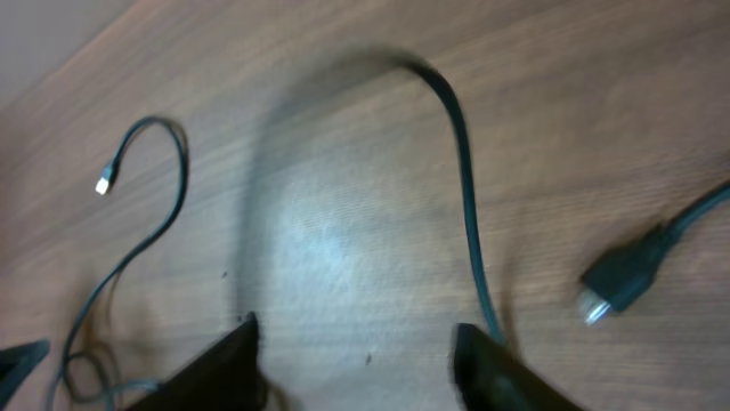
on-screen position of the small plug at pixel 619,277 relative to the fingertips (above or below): above
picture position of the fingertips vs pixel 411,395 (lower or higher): higher
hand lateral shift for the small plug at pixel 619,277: 11.6 cm right
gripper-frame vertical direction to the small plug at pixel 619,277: down
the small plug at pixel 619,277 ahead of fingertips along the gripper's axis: 6.6 cm
